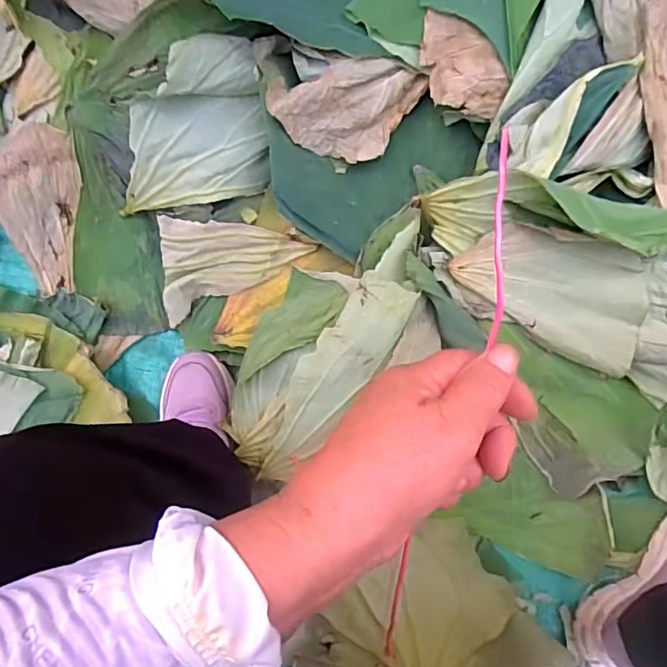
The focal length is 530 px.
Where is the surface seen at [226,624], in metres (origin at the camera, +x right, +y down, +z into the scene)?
(-0.036, 0.099, 0.180)

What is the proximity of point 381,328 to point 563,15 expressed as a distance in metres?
0.38

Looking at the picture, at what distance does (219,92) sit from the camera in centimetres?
59.7

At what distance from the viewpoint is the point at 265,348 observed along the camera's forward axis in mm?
602

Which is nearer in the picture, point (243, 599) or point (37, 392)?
point (243, 599)

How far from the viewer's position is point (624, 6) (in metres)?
0.56

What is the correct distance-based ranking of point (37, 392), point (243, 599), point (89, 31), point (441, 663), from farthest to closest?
point (37, 392), point (89, 31), point (441, 663), point (243, 599)

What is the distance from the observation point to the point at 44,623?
17.9 cm

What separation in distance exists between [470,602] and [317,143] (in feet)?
1.63

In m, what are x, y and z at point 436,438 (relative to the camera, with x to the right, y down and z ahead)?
(0.039, 0.040, 0.201)

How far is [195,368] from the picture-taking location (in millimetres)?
644

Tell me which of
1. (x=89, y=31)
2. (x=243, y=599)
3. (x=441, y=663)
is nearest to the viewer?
(x=243, y=599)

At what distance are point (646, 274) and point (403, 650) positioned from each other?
0.50 metres

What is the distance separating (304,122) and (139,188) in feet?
0.73

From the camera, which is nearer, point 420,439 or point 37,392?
point 420,439

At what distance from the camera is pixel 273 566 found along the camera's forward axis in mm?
188

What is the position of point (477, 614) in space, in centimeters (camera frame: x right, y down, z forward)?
(10.8, 21.2, 39.7)

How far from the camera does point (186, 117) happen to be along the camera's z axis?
0.61 metres

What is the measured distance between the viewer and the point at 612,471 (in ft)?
1.92

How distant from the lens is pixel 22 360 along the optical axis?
0.65 metres

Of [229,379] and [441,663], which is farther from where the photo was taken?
[229,379]

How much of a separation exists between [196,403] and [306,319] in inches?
6.46

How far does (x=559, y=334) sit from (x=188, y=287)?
0.45 m
